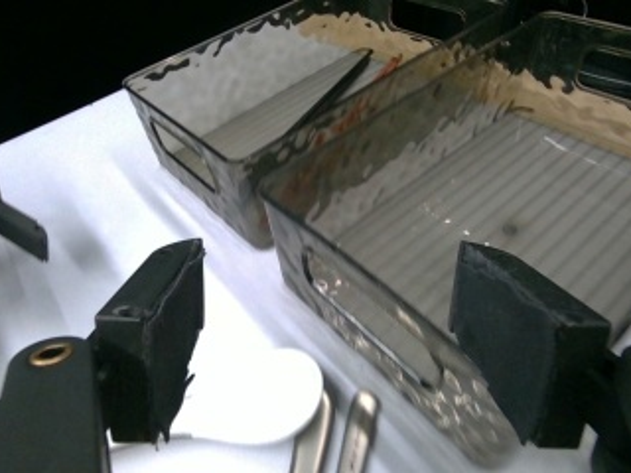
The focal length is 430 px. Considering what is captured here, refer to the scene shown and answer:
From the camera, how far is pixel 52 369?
0.194ft

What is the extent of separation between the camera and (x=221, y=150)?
1.203 ft

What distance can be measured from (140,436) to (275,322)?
18.0cm

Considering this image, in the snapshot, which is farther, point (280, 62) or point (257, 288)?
point (280, 62)

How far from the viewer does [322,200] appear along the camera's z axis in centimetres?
25.7

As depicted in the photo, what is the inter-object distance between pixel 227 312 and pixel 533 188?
0.724 ft

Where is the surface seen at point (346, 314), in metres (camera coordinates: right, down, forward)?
(0.015, 0.038, 0.211)

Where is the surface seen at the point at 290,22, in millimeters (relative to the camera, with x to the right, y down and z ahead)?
(-23, -195, 390)

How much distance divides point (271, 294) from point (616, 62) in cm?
27.8

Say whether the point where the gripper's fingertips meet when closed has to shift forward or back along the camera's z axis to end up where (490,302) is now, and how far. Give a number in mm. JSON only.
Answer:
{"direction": "back", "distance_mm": 24}

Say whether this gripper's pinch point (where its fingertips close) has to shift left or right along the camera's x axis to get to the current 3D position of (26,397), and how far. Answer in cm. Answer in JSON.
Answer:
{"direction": "left", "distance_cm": 3.9}

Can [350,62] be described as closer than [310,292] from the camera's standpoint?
No

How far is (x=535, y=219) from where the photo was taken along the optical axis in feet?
0.93

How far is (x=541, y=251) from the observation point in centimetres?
26.6

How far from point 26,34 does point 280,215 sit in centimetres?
48.2

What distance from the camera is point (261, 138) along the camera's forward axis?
14.60 inches

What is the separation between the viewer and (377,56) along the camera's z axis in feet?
1.46

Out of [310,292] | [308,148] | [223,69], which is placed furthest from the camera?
[223,69]

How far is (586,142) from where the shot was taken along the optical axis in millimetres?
329

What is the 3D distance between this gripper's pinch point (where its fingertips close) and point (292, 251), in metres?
0.11

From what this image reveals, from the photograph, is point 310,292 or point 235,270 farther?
point 235,270

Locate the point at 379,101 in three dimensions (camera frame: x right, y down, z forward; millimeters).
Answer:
(41, -88, 283)

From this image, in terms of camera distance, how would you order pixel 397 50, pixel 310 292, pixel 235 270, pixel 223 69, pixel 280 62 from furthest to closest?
pixel 397 50, pixel 280 62, pixel 223 69, pixel 235 270, pixel 310 292

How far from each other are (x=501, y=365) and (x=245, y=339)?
0.18 meters

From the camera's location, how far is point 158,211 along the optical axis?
0.33m

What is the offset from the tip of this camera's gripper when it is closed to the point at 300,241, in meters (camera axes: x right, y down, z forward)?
(-0.008, -0.004, 0.091)

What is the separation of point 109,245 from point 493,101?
310 millimetres
